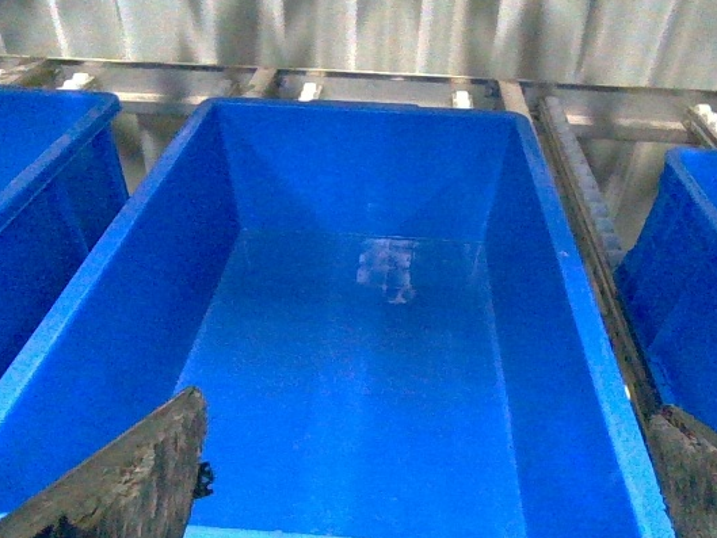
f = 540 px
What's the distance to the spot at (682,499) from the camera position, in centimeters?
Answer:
From where the picture was taken, the spot at (682,499) is about 8.8 centimeters away.
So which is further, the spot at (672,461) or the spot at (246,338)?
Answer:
When the spot at (672,461) and the spot at (246,338) are compared by camera distance, the farther is the spot at (246,338).
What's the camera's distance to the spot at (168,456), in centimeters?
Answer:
The spot at (168,456) appears at a camera distance of 8.5 centimeters.
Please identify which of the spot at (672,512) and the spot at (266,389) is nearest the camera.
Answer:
In this photo, of the spot at (672,512) and the spot at (266,389), the one closer to the camera is the spot at (672,512).
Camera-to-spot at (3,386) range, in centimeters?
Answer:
The spot at (3,386) has a depth from the camera of 29.2 centimeters.
